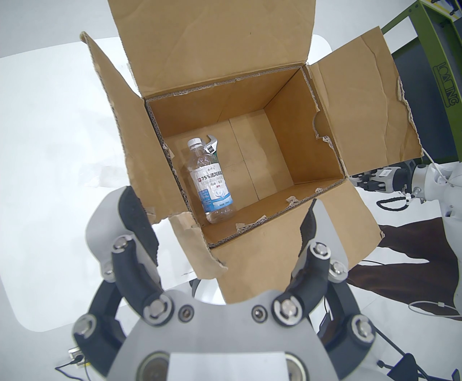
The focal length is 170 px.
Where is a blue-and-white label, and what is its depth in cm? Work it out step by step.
Location: (209, 180)
Opposite edges: (203, 166), (219, 208)
Apparent size = sqrt((219 - 203)^2 + (208 - 166)^2) = 45 px
Real size: about 9.1 cm
Depth = focal length * real size / apparent size = 170 * 9.1 / 45 = 34.4 cm
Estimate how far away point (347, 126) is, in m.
0.30
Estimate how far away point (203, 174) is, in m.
0.35
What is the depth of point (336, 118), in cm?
31.0
